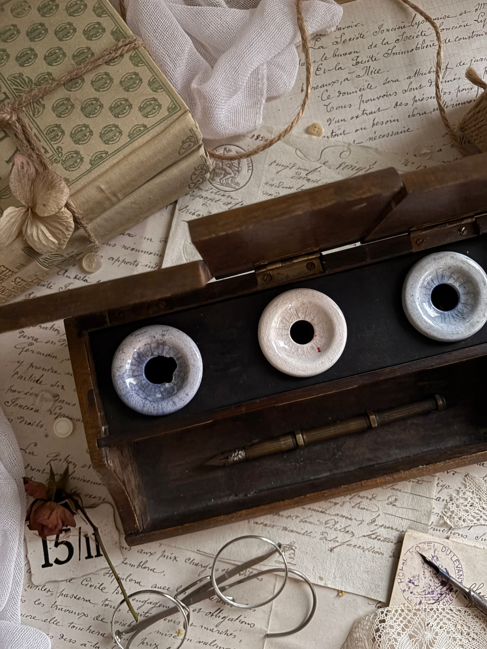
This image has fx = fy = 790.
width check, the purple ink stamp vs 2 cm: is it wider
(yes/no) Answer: Yes.
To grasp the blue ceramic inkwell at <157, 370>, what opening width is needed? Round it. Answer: 5 cm.
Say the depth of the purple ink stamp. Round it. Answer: 44 cm.
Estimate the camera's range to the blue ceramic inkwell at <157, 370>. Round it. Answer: 40 cm.
